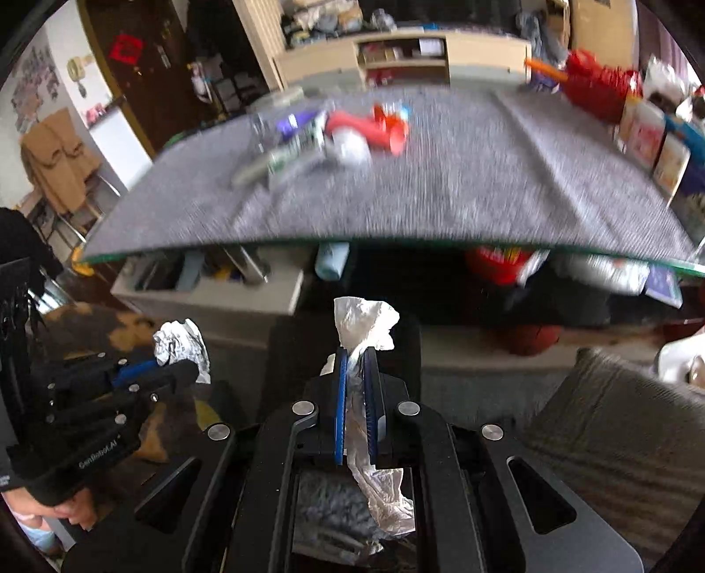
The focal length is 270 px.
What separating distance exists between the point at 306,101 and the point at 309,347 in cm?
47.1

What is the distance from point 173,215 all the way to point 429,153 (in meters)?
0.320

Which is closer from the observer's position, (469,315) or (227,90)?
(469,315)

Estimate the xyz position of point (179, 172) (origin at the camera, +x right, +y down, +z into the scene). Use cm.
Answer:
(-31.6, -21.8, 39.3)

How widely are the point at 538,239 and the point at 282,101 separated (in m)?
1.363

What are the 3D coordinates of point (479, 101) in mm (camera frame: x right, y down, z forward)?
(204, -302, 319)

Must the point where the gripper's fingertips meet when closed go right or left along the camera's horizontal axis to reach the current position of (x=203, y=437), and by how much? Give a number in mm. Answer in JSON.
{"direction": "left", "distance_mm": 43}

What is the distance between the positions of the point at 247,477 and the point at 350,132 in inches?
10.62

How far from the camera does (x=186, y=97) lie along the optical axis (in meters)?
1.601

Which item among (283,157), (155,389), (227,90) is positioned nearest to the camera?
(155,389)

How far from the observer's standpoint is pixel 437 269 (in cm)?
37.1

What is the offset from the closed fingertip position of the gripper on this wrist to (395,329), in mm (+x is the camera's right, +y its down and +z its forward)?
(50, 9, 181)

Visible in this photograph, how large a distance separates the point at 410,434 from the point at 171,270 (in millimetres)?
551

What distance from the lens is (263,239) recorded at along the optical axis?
8.58 inches

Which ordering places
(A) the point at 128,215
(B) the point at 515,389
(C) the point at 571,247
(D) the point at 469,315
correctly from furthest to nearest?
(B) the point at 515,389, (A) the point at 128,215, (D) the point at 469,315, (C) the point at 571,247

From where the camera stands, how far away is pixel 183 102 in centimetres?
162.6

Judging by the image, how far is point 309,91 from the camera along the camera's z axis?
4.331 ft

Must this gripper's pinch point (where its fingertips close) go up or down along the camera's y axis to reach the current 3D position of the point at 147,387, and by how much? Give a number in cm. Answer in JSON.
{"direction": "down", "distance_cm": 1.8}

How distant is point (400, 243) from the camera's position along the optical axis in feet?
0.620

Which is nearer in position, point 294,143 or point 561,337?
point 294,143

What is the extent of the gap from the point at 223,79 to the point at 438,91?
212.5 centimetres

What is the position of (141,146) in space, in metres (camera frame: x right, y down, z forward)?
(-1.449, -0.991, 1.253)

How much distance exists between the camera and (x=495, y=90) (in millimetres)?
338

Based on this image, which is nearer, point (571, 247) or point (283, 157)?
point (571, 247)

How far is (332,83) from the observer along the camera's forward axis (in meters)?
1.265

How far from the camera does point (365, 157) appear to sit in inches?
9.55

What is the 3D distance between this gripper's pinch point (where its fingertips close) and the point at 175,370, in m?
0.110
